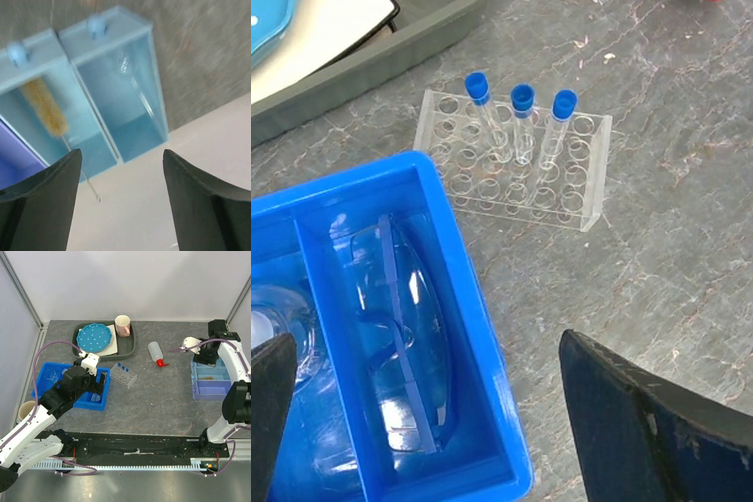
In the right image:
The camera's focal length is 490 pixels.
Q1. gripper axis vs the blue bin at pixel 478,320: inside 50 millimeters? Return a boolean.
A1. false

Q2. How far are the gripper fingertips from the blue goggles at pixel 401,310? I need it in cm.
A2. approximately 18.0 centimeters

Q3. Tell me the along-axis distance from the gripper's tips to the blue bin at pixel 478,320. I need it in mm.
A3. approximately 72 millimeters

